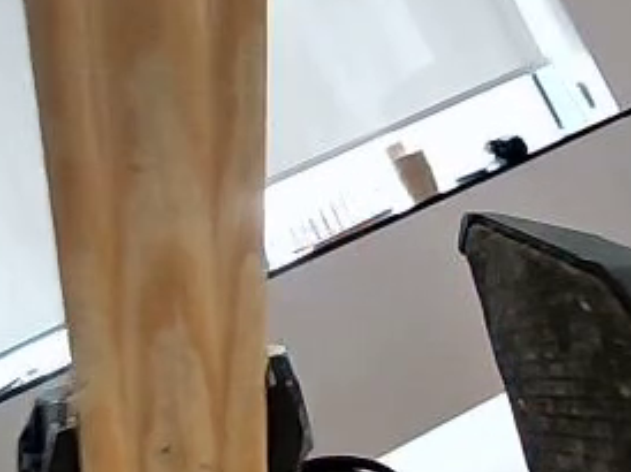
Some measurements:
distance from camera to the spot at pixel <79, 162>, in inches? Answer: 4.2 inches.
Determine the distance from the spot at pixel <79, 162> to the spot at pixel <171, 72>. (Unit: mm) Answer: 21 millimeters.
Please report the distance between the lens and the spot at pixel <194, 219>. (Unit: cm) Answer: 11.4 centimeters.
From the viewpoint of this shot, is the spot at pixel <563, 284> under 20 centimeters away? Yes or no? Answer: Yes.
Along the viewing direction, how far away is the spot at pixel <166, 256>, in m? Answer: 0.116 meters.
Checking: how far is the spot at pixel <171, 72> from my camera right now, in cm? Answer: 10.4 centimeters.
